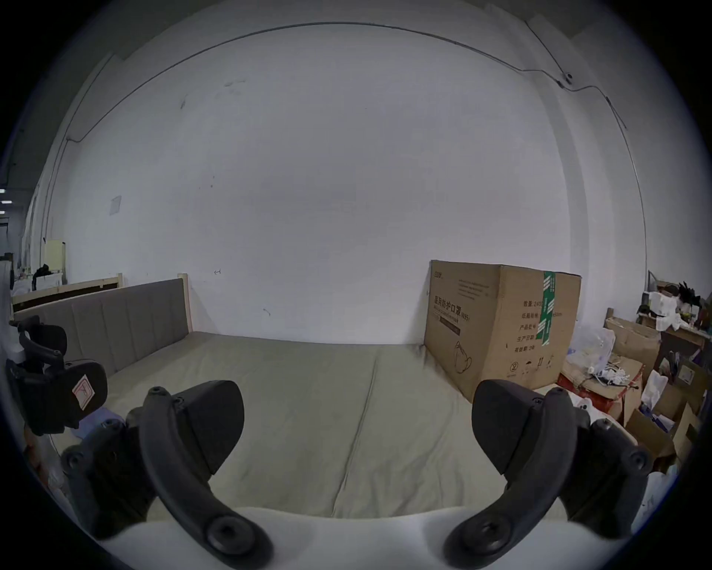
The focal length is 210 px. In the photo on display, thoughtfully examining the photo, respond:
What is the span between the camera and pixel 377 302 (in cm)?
115.8

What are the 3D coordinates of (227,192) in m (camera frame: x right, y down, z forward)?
(-0.775, -0.561, 1.034)

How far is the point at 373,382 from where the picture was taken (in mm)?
771

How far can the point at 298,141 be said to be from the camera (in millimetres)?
1012

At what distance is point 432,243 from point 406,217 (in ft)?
0.68

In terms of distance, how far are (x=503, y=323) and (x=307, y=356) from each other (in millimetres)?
850

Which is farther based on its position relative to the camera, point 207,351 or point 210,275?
point 210,275

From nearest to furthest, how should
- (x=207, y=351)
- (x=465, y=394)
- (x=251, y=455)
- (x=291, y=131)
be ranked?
1. (x=251, y=455)
2. (x=465, y=394)
3. (x=207, y=351)
4. (x=291, y=131)

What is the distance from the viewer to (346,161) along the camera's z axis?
1042 millimetres

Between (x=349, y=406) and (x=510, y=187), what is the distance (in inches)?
60.80

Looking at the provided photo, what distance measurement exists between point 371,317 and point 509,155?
4.785 ft

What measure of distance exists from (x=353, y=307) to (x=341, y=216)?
494mm

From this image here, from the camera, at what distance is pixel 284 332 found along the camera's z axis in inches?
45.38

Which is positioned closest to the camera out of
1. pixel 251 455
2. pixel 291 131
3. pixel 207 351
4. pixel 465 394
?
pixel 251 455

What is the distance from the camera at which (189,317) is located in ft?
3.58

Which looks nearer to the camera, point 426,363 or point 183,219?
point 426,363

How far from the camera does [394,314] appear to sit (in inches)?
46.12

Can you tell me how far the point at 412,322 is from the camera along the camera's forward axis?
118.2 centimetres

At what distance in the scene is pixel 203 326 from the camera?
112.6 centimetres

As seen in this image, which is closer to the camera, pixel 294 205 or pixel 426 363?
pixel 426 363

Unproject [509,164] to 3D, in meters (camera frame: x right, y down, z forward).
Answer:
(1.041, -0.824, 1.025)

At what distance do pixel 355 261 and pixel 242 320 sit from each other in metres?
0.76

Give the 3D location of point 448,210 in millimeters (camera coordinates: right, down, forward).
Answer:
(533, -433, 1089)
